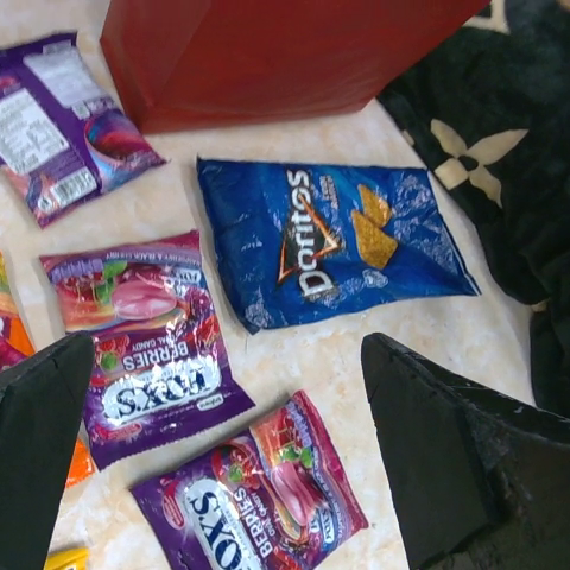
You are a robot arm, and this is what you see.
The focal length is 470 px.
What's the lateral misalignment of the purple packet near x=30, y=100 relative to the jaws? The side-to-side move that centers the gripper on the purple packet near x=30, y=100 is 16.4 cm left.
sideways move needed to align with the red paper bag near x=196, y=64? Taken left-right from the claw, the red paper bag near x=196, y=64 is located 2.6 cm left.
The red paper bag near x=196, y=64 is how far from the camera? In this image, the depth of the red paper bag near x=196, y=64 is roughly 36.7 cm.
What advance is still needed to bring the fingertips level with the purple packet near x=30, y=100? The along-axis distance from the fingertips to the purple packet near x=30, y=100 works out to 27.8 cm.
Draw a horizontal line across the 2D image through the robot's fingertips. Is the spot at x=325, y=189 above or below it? The spot at x=325, y=189 appears above the robot's fingertips in the 2D image.
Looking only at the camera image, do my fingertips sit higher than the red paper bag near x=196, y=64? No.
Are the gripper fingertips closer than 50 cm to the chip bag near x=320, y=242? Yes.
